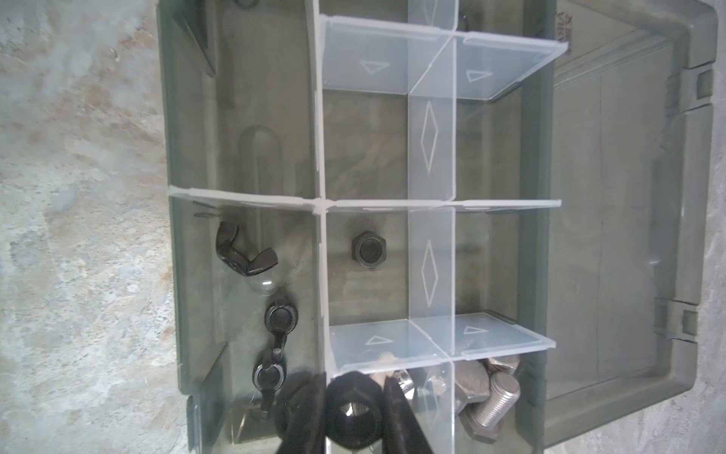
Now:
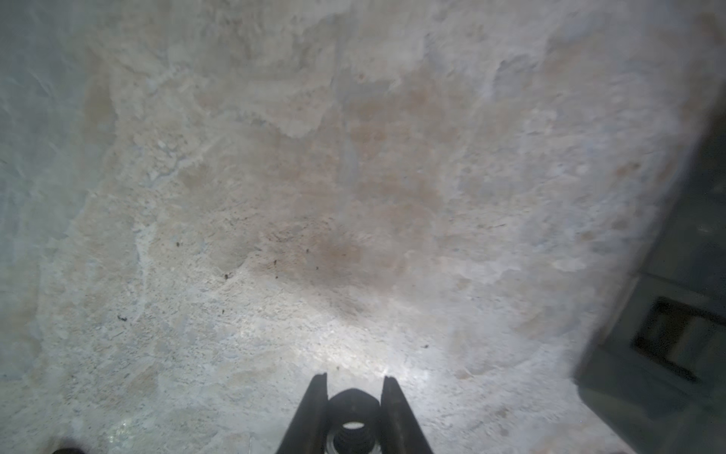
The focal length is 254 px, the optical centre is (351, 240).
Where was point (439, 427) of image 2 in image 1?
out of view
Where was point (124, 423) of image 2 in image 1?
out of view
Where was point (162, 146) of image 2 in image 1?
out of view
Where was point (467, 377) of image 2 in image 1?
out of view
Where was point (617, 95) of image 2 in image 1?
[132, 231]
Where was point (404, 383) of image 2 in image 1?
out of view
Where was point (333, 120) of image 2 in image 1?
out of view
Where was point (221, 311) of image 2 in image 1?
out of view
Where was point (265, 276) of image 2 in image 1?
out of view
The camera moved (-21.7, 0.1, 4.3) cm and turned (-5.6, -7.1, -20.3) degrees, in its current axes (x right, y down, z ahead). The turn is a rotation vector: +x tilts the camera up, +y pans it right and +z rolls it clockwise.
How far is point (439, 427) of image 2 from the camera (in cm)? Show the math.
Same point in image 1: out of view, so can't triangulate
Estimated depth ≈ 14.5 cm
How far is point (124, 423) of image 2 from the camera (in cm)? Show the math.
Same point in image 1: out of view, so can't triangulate
Estimated depth ≈ 14.0 cm
